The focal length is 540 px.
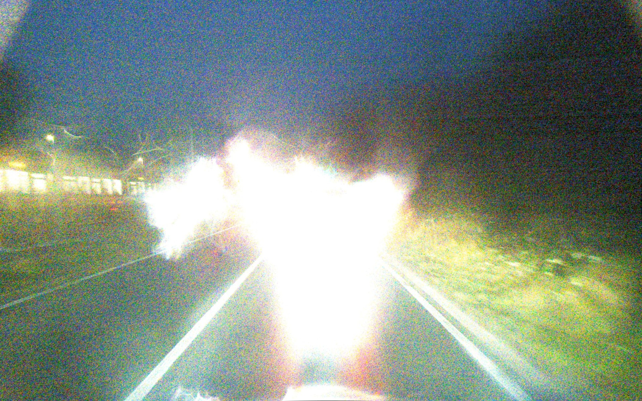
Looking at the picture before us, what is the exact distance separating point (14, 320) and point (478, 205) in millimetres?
12882

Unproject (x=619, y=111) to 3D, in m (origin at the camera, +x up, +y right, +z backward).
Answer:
(1.81, 6.45, -11.89)

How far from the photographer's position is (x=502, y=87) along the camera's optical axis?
22804 mm

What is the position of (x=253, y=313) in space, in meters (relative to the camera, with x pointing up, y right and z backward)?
(-1.47, -0.96, -7.14)

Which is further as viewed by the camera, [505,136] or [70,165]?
[70,165]

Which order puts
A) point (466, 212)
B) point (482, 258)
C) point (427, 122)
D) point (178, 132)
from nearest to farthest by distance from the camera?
point (482, 258) → point (466, 212) → point (178, 132) → point (427, 122)

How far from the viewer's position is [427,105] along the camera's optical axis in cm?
3829

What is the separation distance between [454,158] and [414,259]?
12052mm

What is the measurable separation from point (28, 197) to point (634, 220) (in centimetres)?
2737

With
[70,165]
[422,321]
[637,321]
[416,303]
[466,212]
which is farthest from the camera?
[70,165]

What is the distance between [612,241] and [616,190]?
3.63m

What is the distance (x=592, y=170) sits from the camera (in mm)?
14185

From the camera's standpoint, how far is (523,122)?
50.1ft

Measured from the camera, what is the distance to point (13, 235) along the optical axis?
627 inches

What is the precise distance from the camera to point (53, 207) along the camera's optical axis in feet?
98.2

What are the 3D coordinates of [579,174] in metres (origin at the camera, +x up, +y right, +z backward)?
(0.56, 6.64, -14.18)

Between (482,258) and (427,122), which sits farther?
(427,122)

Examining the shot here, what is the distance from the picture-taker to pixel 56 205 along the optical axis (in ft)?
100.0

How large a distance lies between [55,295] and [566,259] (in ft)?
26.8

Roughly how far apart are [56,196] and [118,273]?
2219cm

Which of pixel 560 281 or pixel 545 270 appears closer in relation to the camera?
pixel 560 281

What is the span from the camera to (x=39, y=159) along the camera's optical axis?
93.9 ft

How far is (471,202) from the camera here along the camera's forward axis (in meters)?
18.4
